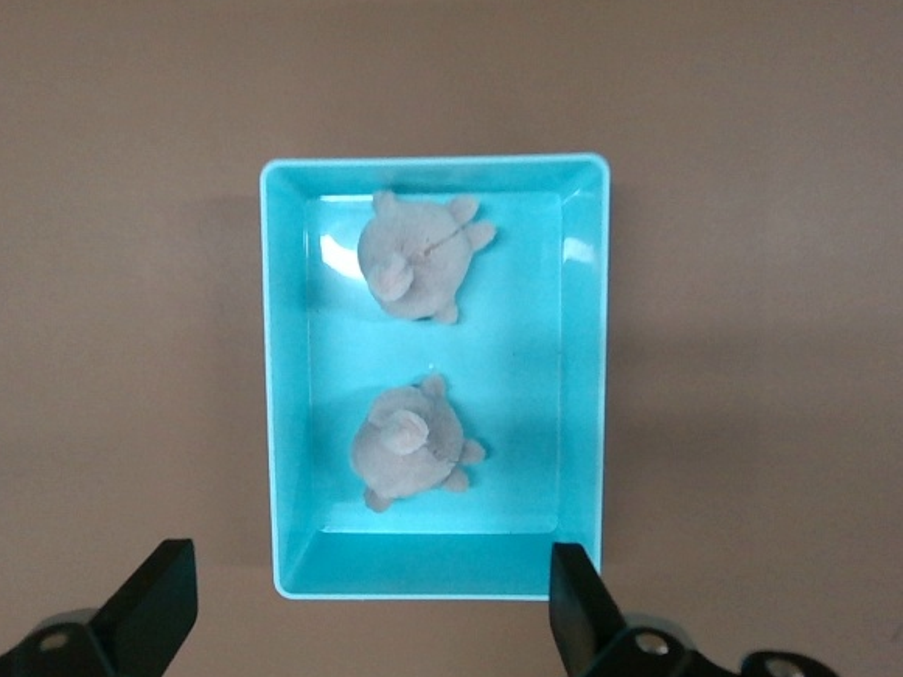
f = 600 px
In the gripper frame, the plush located at (417, 246)'s up/down displacement from the approach line is 11.6 centimetres up.
The left-right offset of the plush located at (417, 246) with respect to the end effector is 1.5 centimetres to the right.
Along the gripper's own axes, the blue container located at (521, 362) is offset from the fingertips by 10.7 centimetres to the right, 1.9 centimetres up and 36.8 centimetres forward.
Projected onto the approach axis, the distance from the fingertips to the plush located at (417, 246) comes to 32.3 centimetres.
